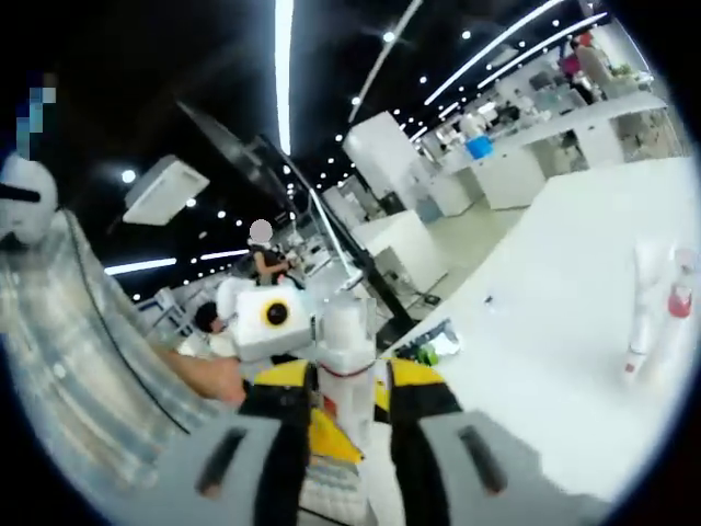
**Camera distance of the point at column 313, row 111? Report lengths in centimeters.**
297.8

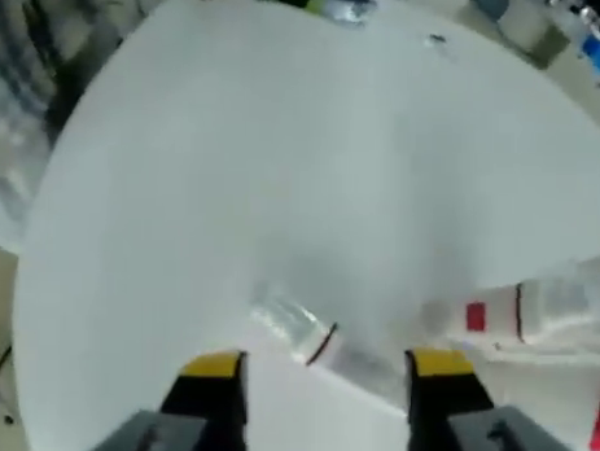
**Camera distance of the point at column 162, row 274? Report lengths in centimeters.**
15.3

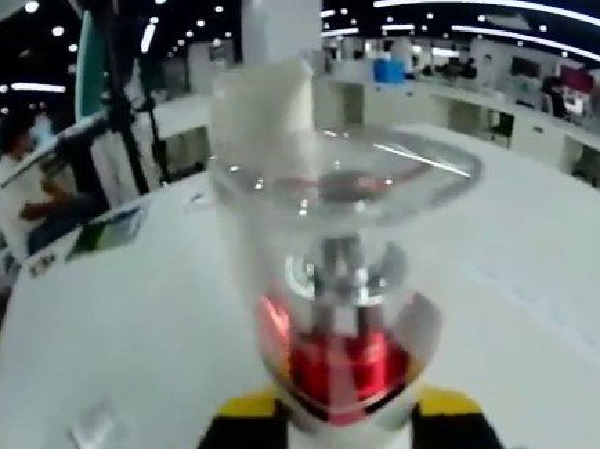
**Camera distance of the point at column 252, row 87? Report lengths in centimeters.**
7.5

